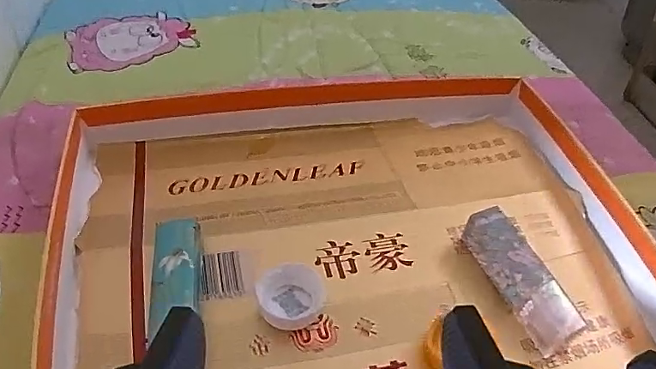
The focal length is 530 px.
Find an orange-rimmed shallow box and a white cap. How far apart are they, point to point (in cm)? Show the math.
Orange-rimmed shallow box: pixel (58, 269), depth ~ 21.9 cm
White cap: pixel (289, 294), depth ~ 23.2 cm
Gap in the image plane ~ 10.8 cm
Depth gap = 23.2 - 21.9 = 1.3 cm
Total distance = sqrt(gap in the image plane**2 + depth gap**2) = sqrt(10.8**2 + 1.3**2) = 10.9 cm
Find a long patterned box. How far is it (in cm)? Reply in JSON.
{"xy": [512, 269], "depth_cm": 23.8}
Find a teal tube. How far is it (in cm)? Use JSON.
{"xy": [176, 269], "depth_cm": 23.1}
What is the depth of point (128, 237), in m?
0.258
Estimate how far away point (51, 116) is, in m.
0.333
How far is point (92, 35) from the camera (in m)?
0.431
